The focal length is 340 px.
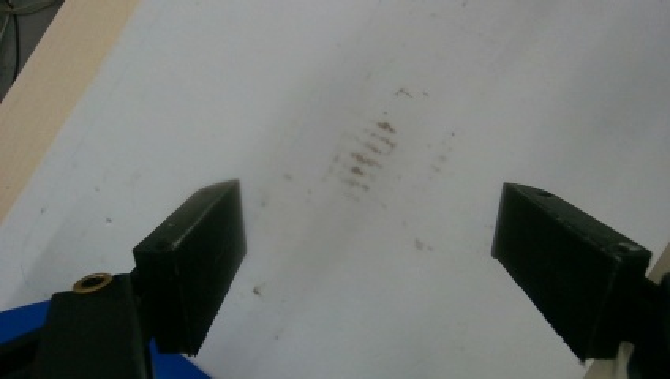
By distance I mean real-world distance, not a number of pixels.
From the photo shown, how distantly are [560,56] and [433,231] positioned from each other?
180 millimetres

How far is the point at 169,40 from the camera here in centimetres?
32.1

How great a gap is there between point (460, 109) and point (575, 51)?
10.6 centimetres

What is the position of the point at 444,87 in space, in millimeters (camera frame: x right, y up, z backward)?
(93, 87, -292)

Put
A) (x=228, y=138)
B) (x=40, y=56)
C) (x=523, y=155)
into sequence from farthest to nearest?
(x=40, y=56) > (x=228, y=138) > (x=523, y=155)

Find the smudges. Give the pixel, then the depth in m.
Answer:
(367, 153), 0.295 m

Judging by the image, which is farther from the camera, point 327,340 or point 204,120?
point 204,120

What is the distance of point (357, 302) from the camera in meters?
0.29

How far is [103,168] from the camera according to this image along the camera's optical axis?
1.049 ft

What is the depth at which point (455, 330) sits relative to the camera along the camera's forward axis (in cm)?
27.8

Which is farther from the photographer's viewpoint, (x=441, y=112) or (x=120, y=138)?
(x=120, y=138)

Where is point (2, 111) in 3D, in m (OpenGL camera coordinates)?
(-0.334, 0.079, -0.343)

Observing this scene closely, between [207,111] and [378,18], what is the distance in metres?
0.17

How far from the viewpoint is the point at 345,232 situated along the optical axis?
292 mm

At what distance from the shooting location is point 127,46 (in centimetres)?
32.5

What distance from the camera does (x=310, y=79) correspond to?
30.4 cm

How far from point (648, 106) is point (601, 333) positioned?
300 millimetres

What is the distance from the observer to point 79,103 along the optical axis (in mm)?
327
